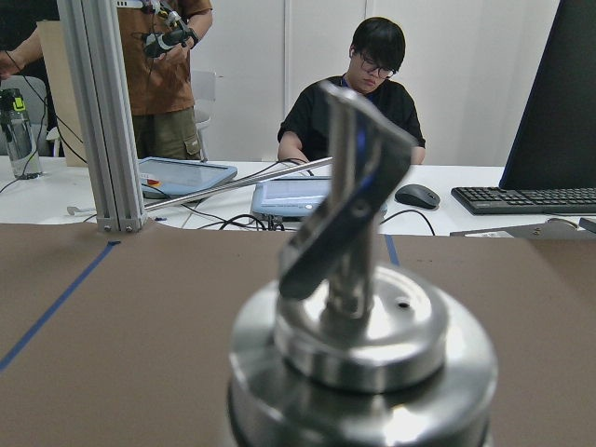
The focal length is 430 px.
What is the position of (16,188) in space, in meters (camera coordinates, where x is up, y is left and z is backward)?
(0.086, 0.725, -1.101)

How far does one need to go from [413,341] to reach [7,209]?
107.8 centimetres

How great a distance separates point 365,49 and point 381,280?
1.526m

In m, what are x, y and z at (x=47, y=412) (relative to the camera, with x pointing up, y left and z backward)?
(-0.157, 0.208, -0.354)

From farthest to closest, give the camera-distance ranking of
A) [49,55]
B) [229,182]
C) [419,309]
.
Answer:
[49,55]
[229,182]
[419,309]

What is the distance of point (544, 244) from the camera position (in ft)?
2.086

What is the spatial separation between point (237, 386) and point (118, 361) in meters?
0.275

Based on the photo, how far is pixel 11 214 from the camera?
95.1cm

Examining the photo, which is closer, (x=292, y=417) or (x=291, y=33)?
(x=292, y=417)

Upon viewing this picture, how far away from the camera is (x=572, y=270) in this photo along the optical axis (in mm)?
569

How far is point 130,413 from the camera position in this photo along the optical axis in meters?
0.354

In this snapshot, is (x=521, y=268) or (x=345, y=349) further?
(x=521, y=268)

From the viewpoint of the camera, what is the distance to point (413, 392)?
169 mm

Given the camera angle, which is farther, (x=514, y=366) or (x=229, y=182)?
(x=229, y=182)

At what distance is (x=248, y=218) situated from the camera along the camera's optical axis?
0.935 meters

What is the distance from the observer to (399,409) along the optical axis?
6.45 inches

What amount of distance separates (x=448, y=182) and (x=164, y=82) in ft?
3.416

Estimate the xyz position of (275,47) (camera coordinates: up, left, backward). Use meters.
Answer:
(0.937, 0.128, -2.303)

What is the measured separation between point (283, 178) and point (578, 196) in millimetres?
715

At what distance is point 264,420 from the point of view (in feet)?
0.556

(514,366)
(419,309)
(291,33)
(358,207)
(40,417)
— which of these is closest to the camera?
(358,207)

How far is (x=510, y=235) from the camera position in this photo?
2.413ft

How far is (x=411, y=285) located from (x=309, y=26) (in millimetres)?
2323
